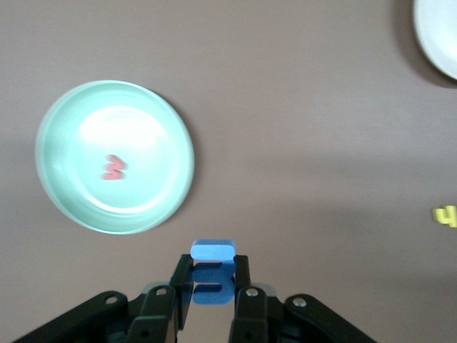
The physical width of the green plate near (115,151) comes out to 20cm.
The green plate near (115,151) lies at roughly 38cm from the camera.
